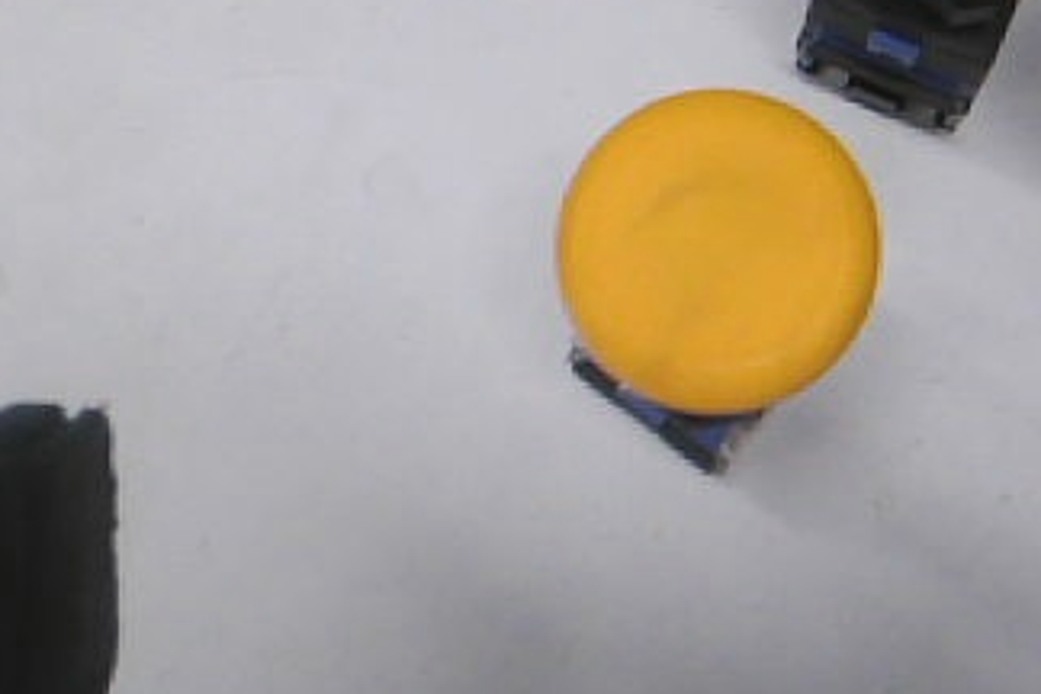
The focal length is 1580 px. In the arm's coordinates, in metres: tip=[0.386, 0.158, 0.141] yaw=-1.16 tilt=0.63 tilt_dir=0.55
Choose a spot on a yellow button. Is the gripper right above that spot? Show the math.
Yellow button: pixel (721, 252)
Going straight down, the gripper lands at: (686, 587)
Error right in the image ≈ 0.006 m
Error up in the image ≈ 0.038 m
Image right, in the arm's axes = (cos(yaw), sin(yaw)) = (cos(-1.16), sin(-1.16)) = (0.399, -0.917)
Image up, in the arm's axes = (-sin(yaw), cos(yaw)) = (0.917, 0.399)
Move = error right × image right + error up × image up = 0.006 × (0.399, -0.917) + 0.038 × (0.917, 0.399) = (0.037, 0.010) m
New position = tip + move = (0.386, 0.158) + (0.037, 0.010) = (0.423, 0.168) m
Distance to move = √(0.037² + 0.010²) = 0.038 m
Lined up (within 0.02 m)? 0.038 ≥ 0.02, so no
